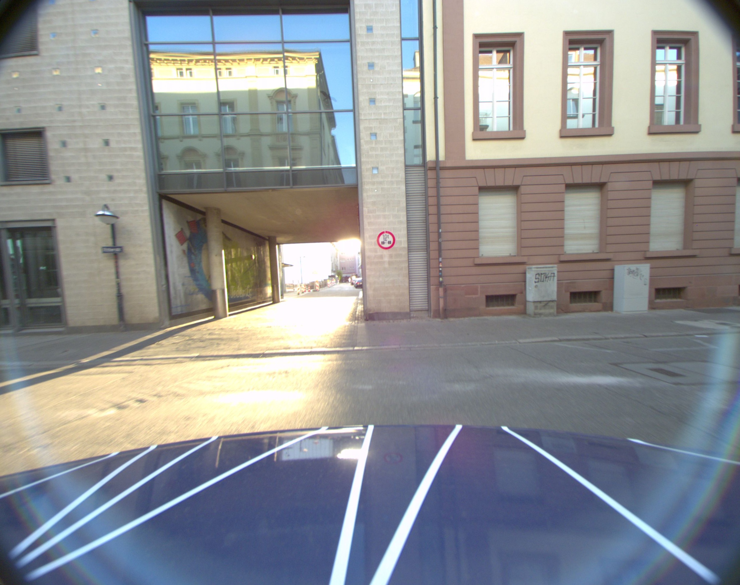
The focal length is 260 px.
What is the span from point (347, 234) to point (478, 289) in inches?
402

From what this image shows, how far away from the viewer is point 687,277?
8.21 meters

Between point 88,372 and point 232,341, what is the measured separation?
267cm

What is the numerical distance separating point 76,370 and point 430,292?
28.1ft

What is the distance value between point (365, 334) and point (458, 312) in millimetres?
3054

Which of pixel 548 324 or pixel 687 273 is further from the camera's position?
pixel 687 273

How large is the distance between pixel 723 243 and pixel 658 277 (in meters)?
2.28

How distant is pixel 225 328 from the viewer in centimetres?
899

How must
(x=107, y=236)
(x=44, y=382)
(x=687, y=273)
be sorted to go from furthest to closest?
1. (x=687, y=273)
2. (x=107, y=236)
3. (x=44, y=382)

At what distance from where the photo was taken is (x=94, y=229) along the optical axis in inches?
301

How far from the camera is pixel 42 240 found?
9.07 meters

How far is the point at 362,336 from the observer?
23.0 feet

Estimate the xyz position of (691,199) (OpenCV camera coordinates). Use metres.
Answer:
(9.99, -2.98, 8.11)

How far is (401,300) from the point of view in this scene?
805cm

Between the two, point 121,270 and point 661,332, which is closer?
point 661,332

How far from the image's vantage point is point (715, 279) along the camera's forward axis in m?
8.18

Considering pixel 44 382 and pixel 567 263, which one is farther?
pixel 567 263

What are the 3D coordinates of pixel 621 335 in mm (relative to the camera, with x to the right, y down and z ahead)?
(6147, 995, 6397)

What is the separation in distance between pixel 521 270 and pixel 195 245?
11363mm

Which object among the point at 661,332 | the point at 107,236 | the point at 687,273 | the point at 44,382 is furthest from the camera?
the point at 687,273

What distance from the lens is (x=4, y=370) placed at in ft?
17.8

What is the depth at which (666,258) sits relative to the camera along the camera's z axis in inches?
317

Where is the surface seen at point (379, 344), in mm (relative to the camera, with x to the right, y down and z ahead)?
(207, 1218, 6412)
